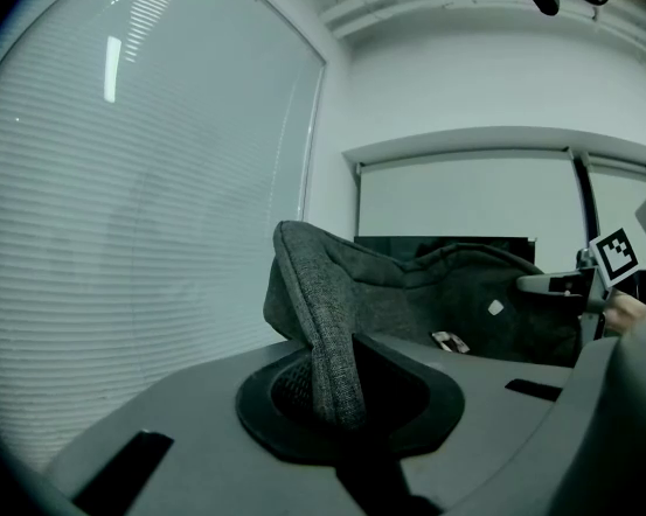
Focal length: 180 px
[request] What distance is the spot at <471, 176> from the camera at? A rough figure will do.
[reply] 63 centimetres
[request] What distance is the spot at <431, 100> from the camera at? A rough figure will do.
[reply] 60 centimetres
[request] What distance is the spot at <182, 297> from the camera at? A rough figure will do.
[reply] 40 centimetres
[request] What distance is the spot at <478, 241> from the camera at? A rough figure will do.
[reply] 39 centimetres
